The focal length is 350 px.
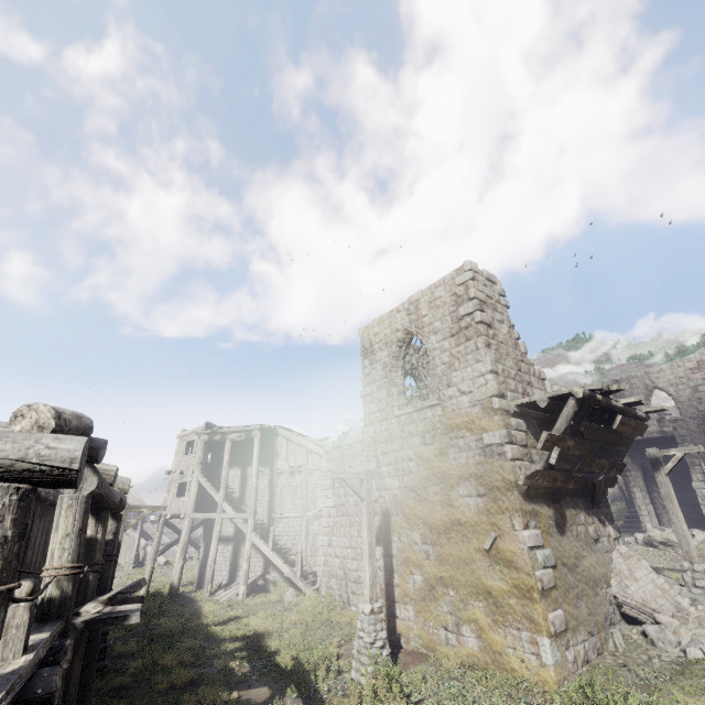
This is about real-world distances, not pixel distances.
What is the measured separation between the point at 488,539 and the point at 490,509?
0.73 meters

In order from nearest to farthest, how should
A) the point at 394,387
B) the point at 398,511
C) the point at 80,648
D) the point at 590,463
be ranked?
the point at 80,648
the point at 590,463
the point at 398,511
the point at 394,387

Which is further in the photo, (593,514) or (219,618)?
(219,618)

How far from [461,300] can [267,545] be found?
1815 cm

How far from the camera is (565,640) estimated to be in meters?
8.15

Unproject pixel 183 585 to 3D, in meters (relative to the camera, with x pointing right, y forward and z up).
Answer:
(-11.70, 24.39, -16.12)

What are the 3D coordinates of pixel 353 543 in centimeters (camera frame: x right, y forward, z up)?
(2, 1522, -825)

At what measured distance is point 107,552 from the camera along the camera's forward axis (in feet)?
28.8

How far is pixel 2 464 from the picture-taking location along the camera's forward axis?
3623 mm

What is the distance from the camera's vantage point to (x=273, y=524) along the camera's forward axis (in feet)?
76.3

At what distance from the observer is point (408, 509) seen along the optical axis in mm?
11625

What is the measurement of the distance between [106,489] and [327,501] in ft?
39.4

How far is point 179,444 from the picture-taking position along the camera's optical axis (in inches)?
1015

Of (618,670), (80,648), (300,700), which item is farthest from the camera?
(300,700)

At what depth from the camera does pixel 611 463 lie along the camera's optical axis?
11.4 meters

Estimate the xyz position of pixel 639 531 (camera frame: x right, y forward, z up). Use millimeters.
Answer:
(19665, 24156, -12267)

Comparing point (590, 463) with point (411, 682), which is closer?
point (411, 682)

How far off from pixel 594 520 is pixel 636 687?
14.5ft

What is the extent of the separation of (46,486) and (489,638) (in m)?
10.00

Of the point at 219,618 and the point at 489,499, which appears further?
the point at 219,618

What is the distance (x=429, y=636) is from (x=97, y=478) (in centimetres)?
966

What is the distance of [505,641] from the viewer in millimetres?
8398

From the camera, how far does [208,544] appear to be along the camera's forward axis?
78.8 feet
